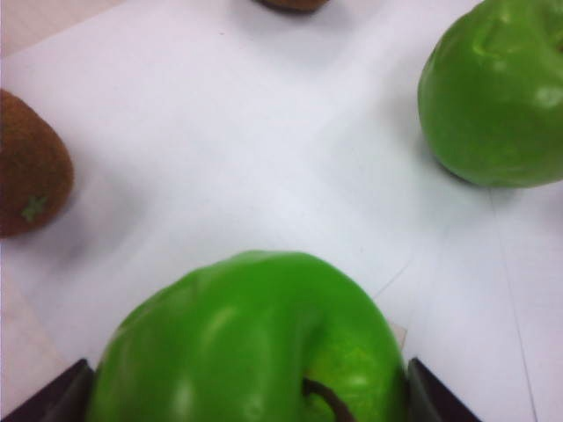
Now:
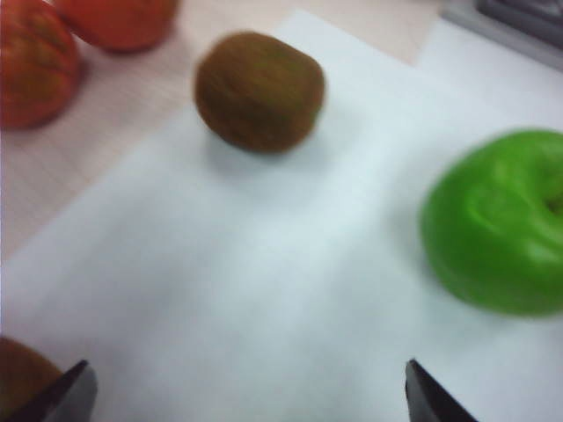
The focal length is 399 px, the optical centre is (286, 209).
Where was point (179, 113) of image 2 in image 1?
out of view
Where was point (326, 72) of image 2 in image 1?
out of view
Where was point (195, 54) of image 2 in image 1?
out of view
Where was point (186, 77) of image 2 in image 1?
out of view
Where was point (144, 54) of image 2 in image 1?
out of view
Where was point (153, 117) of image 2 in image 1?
out of view
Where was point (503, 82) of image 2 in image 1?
out of view
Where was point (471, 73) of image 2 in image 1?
out of view
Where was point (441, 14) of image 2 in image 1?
out of view
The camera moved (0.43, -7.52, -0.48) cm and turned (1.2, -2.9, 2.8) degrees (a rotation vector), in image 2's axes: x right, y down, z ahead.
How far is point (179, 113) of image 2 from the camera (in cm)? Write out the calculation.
Same point in image 1: out of view, so can't triangulate
Depth by eye ≈ 24.3 cm
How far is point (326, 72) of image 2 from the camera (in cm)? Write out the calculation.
Same point in image 1: out of view, so can't triangulate
Depth by eye ≈ 26.0 cm
